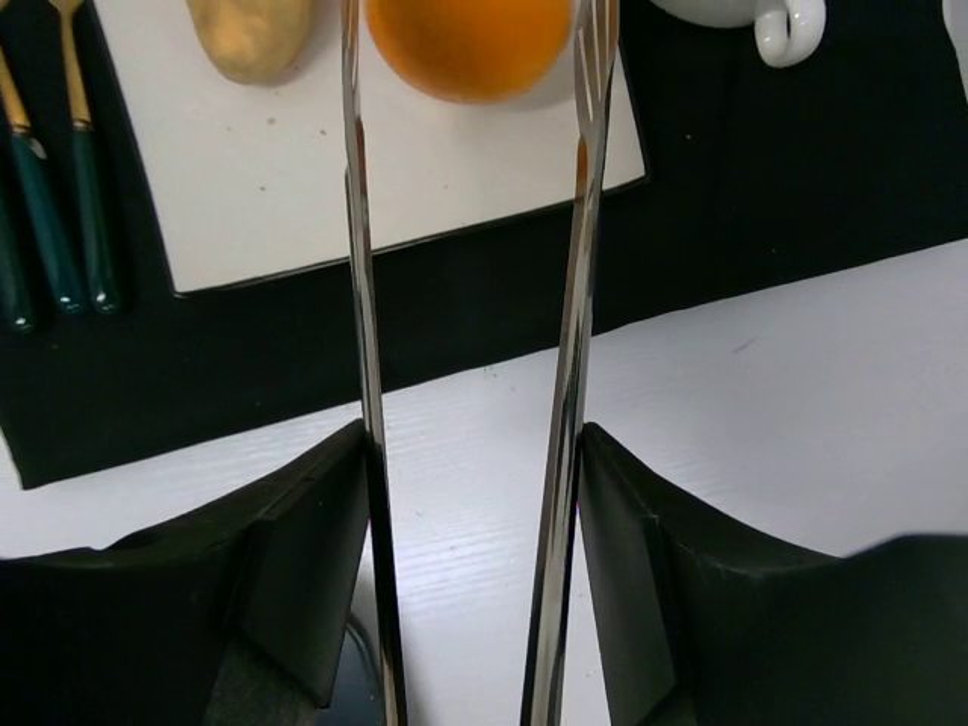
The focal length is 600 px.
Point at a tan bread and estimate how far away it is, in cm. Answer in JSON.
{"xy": [253, 38], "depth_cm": 22.9}
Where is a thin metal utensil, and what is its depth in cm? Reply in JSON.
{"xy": [596, 29], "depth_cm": 23.5}
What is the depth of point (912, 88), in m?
0.24
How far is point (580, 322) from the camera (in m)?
0.27
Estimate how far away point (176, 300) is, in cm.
27.1
